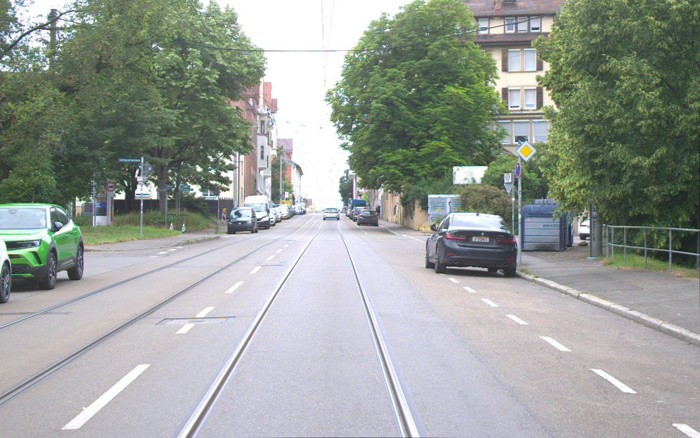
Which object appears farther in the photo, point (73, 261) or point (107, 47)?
point (107, 47)

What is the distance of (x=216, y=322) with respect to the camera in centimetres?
1606

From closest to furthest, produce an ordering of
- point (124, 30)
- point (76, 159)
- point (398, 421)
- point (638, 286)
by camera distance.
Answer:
1. point (398, 421)
2. point (638, 286)
3. point (124, 30)
4. point (76, 159)

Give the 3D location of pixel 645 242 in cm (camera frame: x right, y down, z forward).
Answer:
(782, 73, 3285)

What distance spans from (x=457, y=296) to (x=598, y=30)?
26.5ft

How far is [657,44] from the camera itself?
81.9 feet

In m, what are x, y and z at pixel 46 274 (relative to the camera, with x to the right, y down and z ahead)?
(-5.21, 1.03, 21.58)

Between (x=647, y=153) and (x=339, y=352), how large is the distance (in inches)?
570

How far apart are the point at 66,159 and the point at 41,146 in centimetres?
143

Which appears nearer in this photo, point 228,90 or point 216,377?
point 216,377

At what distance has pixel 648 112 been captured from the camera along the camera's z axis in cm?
2505

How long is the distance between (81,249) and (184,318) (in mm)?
7876

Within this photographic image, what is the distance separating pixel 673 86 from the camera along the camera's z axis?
82.7 feet

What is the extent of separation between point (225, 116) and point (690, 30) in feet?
187

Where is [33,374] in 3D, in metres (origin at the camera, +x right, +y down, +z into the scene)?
(-2.81, 1.42, 11.18)

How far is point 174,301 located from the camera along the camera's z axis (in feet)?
63.5

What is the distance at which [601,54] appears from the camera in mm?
26102

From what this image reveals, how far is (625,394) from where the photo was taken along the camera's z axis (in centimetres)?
1055

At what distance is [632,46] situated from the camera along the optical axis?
2737cm

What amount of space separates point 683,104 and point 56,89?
94.2 ft

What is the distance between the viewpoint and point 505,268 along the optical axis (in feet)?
93.4

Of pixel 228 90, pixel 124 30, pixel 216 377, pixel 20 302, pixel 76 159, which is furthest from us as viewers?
pixel 228 90

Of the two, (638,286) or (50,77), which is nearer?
(638,286)
